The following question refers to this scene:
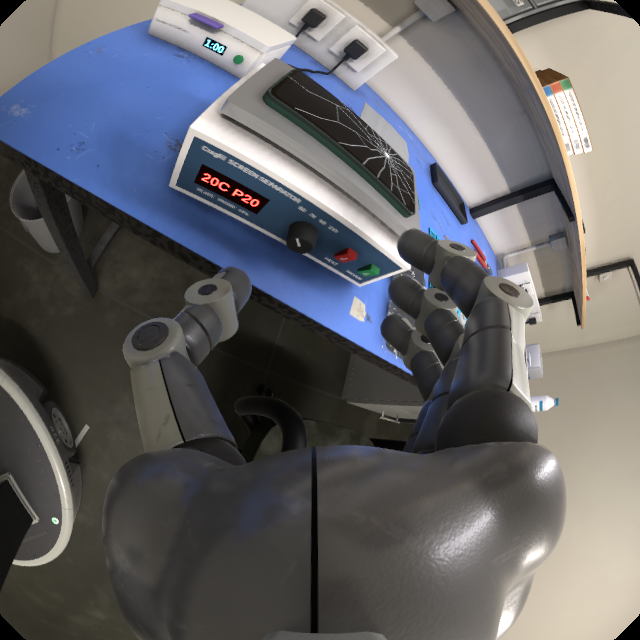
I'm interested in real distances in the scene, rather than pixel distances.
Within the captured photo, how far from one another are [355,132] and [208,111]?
113 millimetres

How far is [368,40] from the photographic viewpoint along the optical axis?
29.6 centimetres

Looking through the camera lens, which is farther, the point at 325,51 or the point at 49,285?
the point at 49,285

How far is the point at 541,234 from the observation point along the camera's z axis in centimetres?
72.8

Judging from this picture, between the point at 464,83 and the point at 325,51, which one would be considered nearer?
the point at 325,51

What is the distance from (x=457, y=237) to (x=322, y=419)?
941 mm

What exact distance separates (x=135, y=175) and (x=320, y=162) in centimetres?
15.0

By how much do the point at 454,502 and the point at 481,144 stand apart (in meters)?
0.883

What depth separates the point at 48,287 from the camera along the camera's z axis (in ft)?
1.740

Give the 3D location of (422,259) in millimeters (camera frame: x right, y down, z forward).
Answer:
(53, -31, 125)

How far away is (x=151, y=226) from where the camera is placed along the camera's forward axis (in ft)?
0.527

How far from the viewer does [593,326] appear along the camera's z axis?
1.030m

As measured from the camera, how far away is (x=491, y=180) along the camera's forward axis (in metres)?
0.642

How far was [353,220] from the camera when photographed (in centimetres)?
18.6

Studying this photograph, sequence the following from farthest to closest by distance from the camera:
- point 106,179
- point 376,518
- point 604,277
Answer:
1. point 604,277
2. point 106,179
3. point 376,518

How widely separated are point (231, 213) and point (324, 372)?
1072 mm

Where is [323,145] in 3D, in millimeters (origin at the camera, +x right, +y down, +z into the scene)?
(2, -121, 154)

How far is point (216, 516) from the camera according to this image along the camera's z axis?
0.084 ft

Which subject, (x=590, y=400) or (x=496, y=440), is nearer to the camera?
(x=496, y=440)

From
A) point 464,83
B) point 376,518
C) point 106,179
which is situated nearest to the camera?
point 376,518

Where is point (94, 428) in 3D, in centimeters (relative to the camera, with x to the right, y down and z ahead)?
(-72.8, 35.0, 57.2)

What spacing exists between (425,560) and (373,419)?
147.1 cm

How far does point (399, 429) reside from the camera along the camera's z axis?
1.496m
